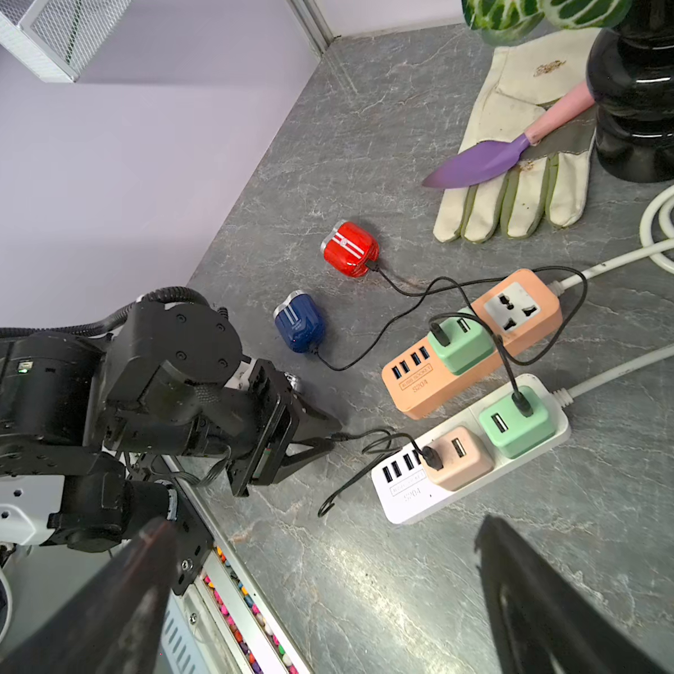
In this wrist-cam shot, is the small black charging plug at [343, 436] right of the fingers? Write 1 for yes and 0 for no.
1
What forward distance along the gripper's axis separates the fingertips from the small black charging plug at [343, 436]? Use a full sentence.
Moving straight along its axis, the tool tip reaches the level of the small black charging plug at [343, 436] after 24.4 cm.
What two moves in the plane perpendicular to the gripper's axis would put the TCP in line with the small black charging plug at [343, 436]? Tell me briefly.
Move 2.0 cm to the right and 18.4 cm down.
